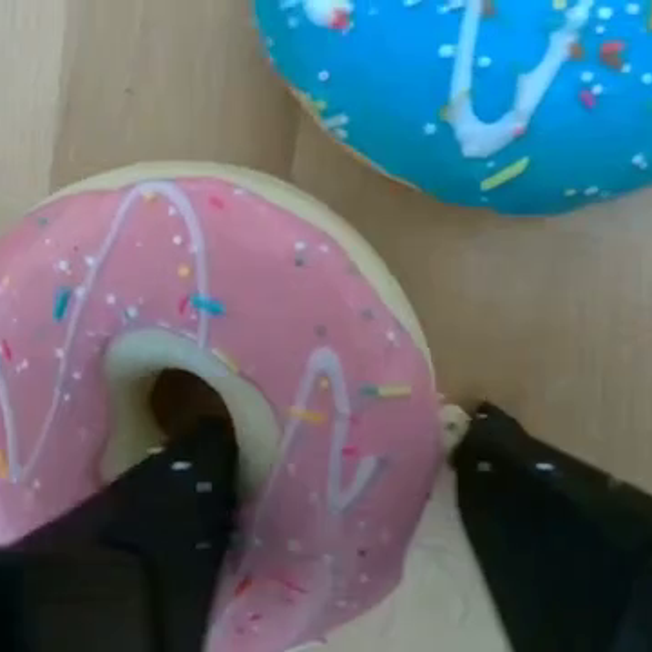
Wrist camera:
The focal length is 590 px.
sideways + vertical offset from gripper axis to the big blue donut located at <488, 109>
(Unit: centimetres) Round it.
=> right: 1 centimeter, up: 6 centimeters
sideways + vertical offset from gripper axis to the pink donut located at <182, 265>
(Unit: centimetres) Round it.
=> left: 2 centimeters, up: 4 centimeters
